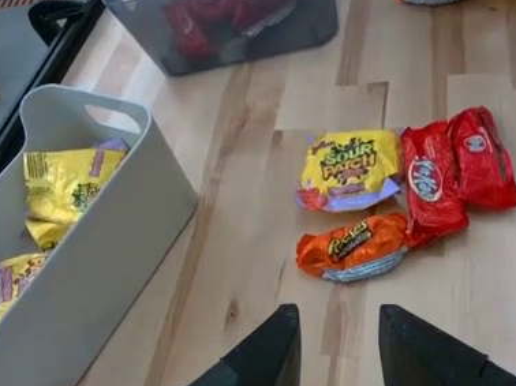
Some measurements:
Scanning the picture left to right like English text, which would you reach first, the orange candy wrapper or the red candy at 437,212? The orange candy wrapper
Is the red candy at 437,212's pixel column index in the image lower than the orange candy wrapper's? No
